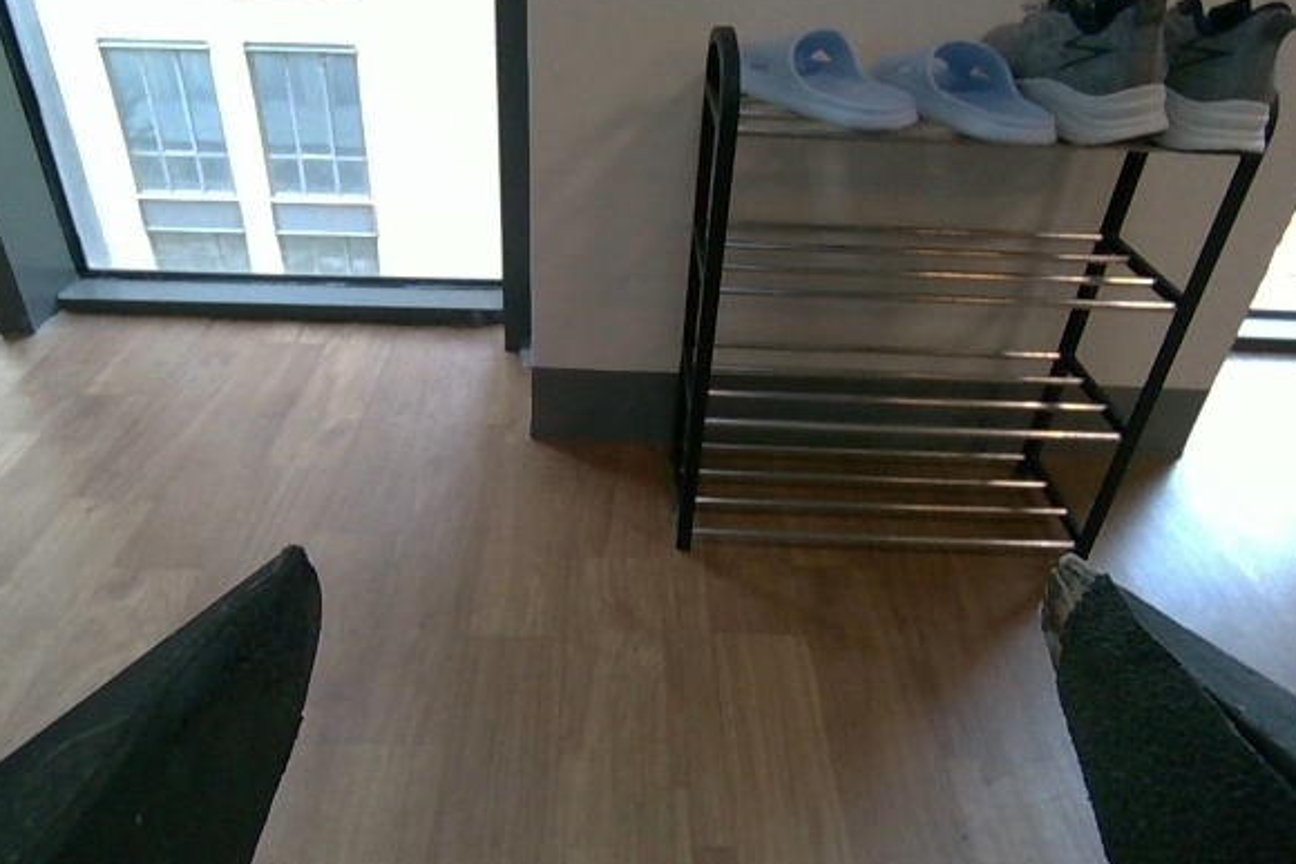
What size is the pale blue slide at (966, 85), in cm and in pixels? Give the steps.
Real size ≈ 16.1 cm
Edges: (897, 56), (1054, 123)
Size in the image = √((1054 − 897)² + (123 − 56)²) = 171 px
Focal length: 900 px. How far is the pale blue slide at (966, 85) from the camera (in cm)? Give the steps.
Distance = focal length × real size ÷ size in the image = 900 × 16.1 ÷ 171 = 84.7 cm
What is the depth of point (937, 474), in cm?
114.6
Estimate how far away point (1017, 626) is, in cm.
90.8
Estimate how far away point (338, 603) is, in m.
0.932
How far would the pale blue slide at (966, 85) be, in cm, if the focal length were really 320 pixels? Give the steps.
Distance = focal length × real size ÷ size in the image = 320 × 16.1 ÷ 171 = 30.1 cm
